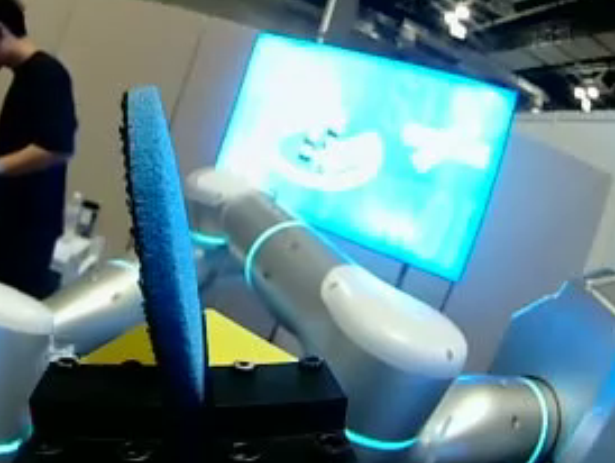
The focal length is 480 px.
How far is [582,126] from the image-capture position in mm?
2363

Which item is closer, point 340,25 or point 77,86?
point 77,86

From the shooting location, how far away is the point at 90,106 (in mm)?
2106

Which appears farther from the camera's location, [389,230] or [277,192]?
[277,192]

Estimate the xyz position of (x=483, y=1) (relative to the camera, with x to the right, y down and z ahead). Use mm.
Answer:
(2633, -2987, 5786)

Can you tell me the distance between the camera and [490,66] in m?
6.812

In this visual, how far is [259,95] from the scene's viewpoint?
1.820 m

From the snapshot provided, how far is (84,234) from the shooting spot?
200.4 centimetres

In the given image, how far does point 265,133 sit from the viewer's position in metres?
1.817

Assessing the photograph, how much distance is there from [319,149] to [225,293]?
910 mm

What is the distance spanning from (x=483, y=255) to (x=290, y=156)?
1.266 m

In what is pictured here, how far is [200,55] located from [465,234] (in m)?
1.451

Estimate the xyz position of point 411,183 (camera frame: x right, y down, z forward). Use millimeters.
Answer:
(360, -152, 1601)

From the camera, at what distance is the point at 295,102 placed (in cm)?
175.6

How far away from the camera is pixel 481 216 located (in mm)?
1510

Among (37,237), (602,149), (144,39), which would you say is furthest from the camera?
(602,149)

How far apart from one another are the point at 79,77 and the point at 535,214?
8.218 ft
